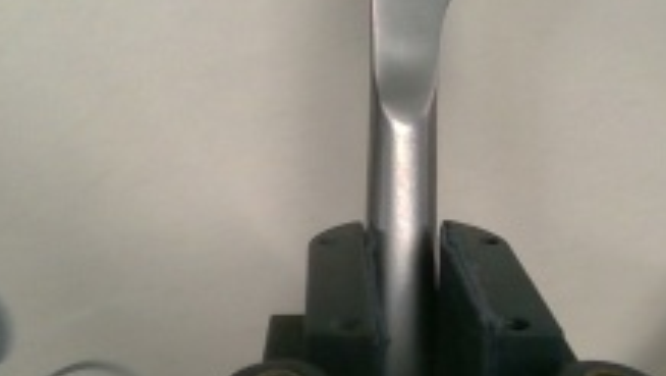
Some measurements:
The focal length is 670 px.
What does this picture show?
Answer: A shiny metal utensil that looks like a table knife sits between the dark jaws of a gripper, against a plain pale surface.
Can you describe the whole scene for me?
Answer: A silver metal utensil, which looks like a table knife, runs from the top of the view down between two dark gripper jaws. The background is a plain off-white surface with soft shadows. Small parts of other things, including a thin dark curve, peek in near the lower left.
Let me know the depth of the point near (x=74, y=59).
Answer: About 162 mm.
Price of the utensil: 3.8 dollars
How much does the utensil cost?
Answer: The utensil costs 3.8 dollars.
